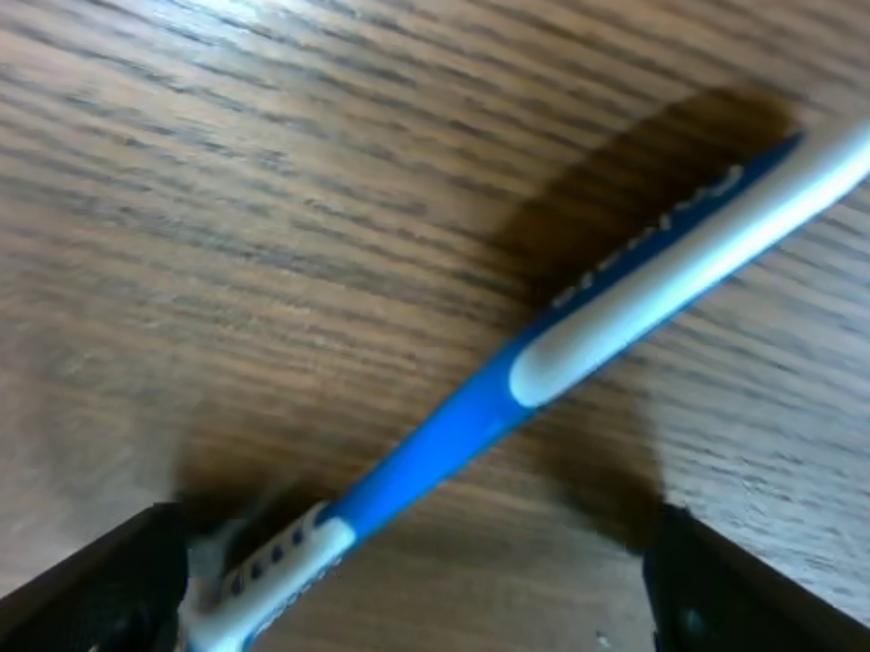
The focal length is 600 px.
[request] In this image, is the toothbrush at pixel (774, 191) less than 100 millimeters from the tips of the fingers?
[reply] Yes.
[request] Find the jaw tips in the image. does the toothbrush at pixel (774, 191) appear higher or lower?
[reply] Higher.
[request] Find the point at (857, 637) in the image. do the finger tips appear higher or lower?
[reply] Higher.
